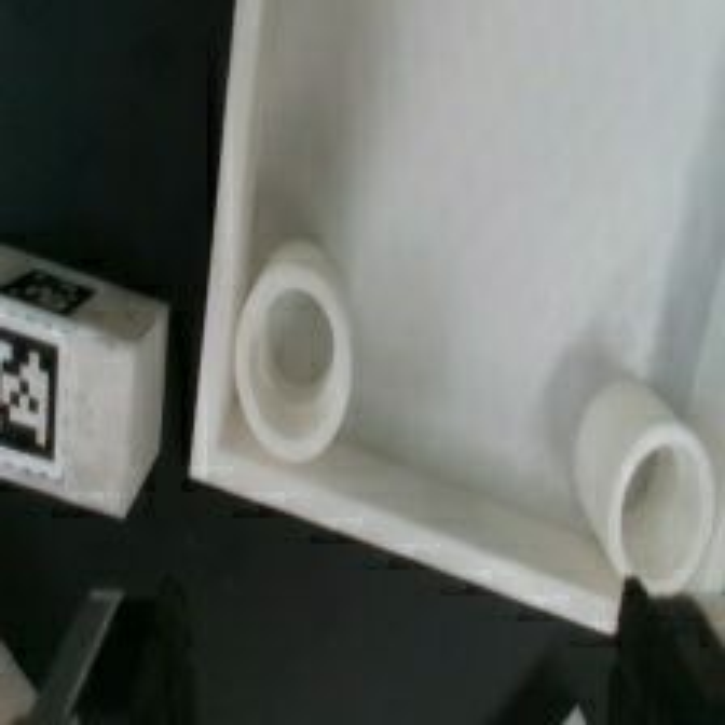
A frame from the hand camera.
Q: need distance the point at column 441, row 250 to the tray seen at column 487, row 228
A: 0.015 metres
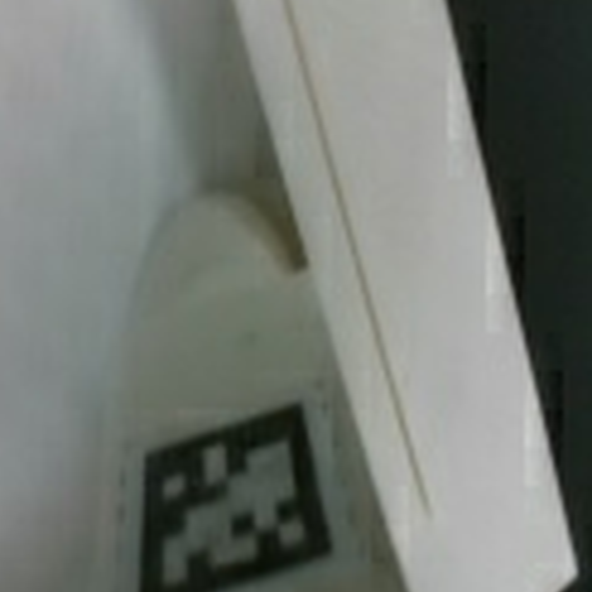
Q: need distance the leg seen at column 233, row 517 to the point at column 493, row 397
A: 0.060 metres
